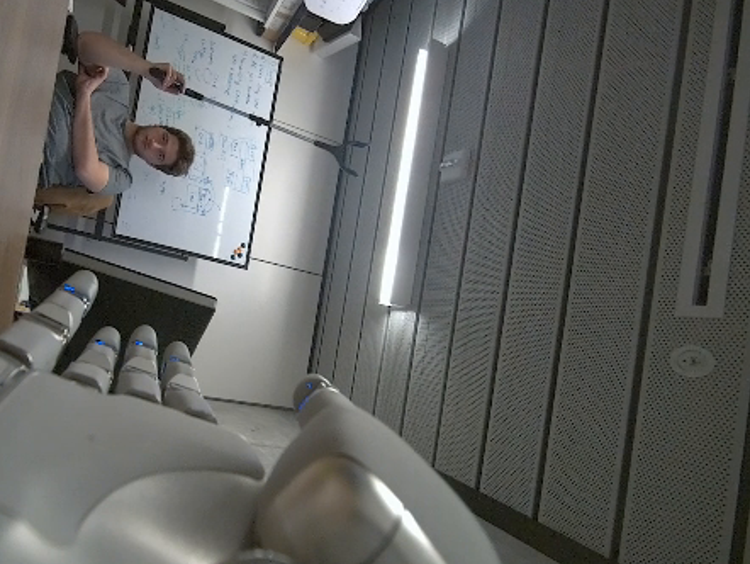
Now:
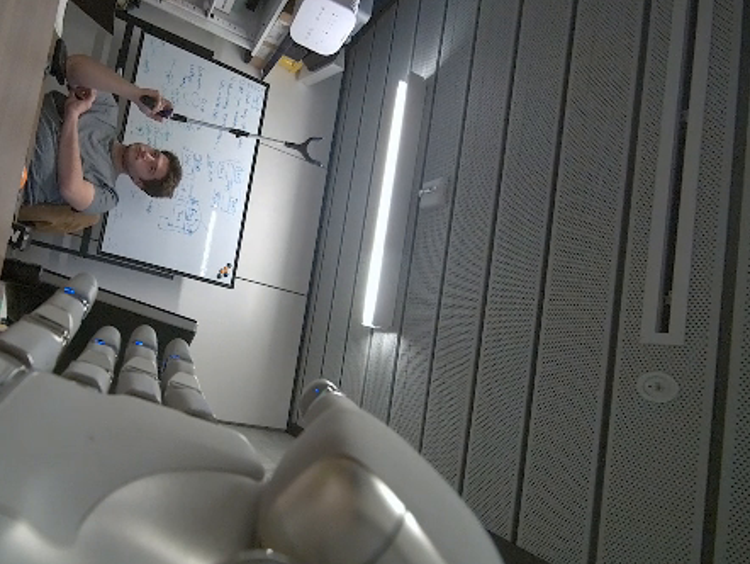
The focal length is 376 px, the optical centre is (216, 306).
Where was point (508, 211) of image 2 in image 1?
[534, 182]
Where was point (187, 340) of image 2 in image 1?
[207, 317]
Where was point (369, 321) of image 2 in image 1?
[386, 300]
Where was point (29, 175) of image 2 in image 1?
[45, 158]
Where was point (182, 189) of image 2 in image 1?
[195, 168]
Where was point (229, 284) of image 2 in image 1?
[244, 265]
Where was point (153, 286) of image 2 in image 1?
[168, 266]
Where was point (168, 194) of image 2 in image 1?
[182, 173]
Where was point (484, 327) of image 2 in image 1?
[507, 303]
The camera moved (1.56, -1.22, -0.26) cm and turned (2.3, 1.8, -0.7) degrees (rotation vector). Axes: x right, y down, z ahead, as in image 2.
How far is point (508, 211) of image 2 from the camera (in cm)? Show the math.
Match in image 1: (534, 182)
Lens distortion: small, but non-square pixels can throw off triangulation
Estimated depth ≈ 145.9 cm
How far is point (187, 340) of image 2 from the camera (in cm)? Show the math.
Match in image 1: (207, 317)
Lens distortion: small
Without the rotation = (207, 317) rotated by (-2.3, -1.8, 0.7) degrees = (195, 332)
Shift in x = 195 − 187 = 8 px, too small to triangulate
Estimated depth ≈ 78.5 cm
